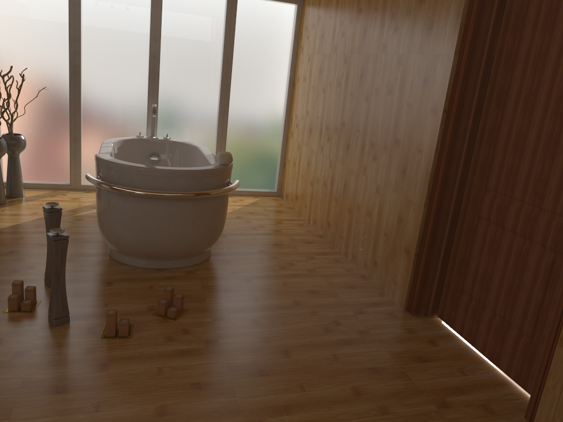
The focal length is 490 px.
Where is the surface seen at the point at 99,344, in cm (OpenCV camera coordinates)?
(-84, 62, 226)

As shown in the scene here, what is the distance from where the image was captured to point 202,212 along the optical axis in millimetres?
3012

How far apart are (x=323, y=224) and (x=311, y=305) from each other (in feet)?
4.50

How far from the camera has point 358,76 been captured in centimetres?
360

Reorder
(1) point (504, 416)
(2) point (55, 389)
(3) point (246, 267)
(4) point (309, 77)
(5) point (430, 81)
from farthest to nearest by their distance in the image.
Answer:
(4) point (309, 77) > (3) point (246, 267) > (5) point (430, 81) > (1) point (504, 416) > (2) point (55, 389)

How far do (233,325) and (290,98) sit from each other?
3.04 m

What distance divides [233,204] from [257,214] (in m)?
0.35

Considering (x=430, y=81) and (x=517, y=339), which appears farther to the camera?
(x=430, y=81)

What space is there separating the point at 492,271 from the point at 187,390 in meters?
1.59

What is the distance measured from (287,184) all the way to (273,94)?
0.94m

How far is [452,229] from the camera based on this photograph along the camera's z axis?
9.01 feet

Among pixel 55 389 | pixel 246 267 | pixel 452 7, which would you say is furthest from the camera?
pixel 246 267

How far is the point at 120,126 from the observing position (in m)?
4.66

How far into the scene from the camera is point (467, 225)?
2655mm

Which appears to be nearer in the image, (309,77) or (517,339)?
(517,339)

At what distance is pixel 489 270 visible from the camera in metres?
2.49

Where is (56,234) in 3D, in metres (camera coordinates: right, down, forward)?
(-1.05, 0.11, 2.28)

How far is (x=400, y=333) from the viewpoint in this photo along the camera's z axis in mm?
2682

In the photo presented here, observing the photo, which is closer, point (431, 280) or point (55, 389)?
point (55, 389)

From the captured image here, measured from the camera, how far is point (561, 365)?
1.89 metres

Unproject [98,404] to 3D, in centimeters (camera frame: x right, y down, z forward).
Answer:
(-71, 75, 188)

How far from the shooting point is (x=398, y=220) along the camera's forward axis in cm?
303

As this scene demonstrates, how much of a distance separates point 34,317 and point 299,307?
55.0 inches
